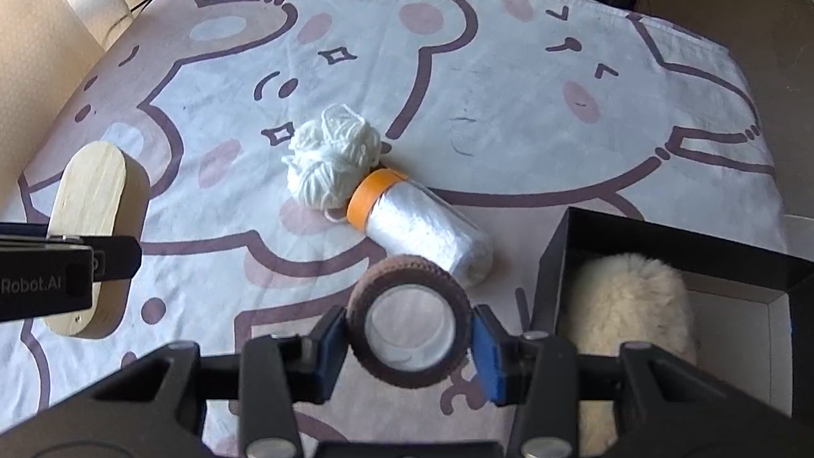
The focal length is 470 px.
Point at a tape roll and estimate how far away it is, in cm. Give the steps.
Position in the image: (408, 310)
Edge pixels: (409, 255), (409, 388)
Apparent size = 388 - 255 = 133 px
Real size ~ 3.8 cm
Distance = focal length * real size / apparent size = 470 * 3.8 / 133 = 13.4 cm
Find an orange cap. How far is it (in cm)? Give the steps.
Position in the image: (376, 182)
Edge pixels: (349, 222), (392, 169)
Apparent size = sqrt((392 - 349)**2 + (222 - 169)**2) = 68 px
Real size ~ 4.3 cm
Distance = focal length * real size / apparent size = 470 * 4.3 / 68 = 29.7 cm
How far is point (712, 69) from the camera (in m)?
0.410
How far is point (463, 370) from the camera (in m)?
0.268
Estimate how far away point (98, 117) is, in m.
0.392
